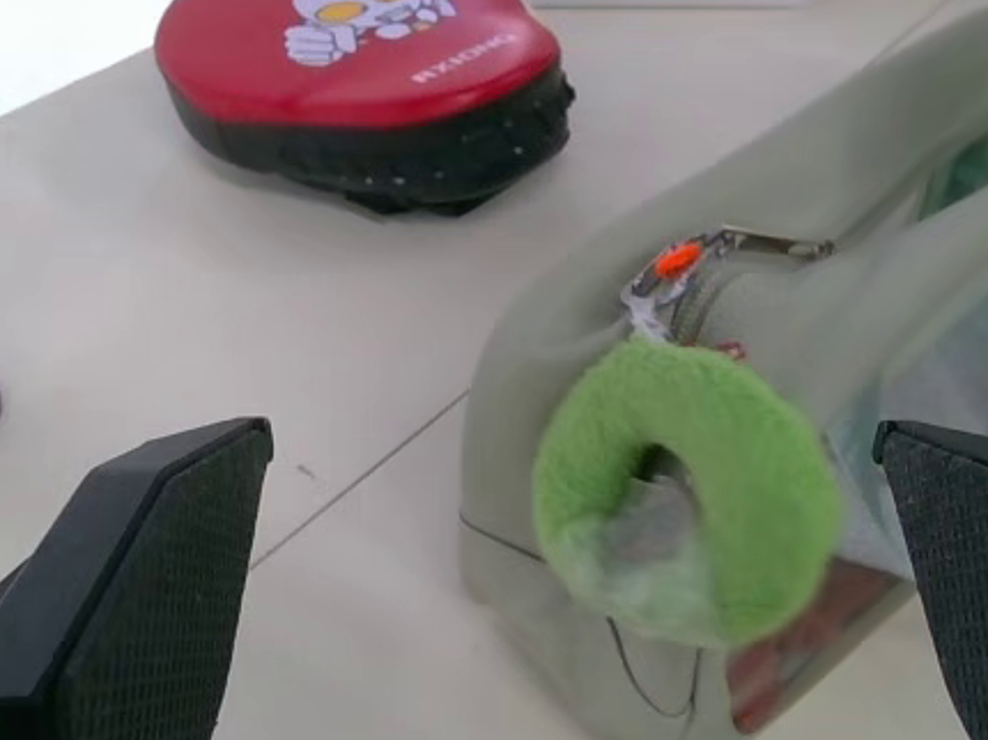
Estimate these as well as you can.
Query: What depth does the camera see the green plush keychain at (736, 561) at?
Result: Around 17.1 cm
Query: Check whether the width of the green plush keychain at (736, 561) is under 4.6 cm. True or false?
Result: False
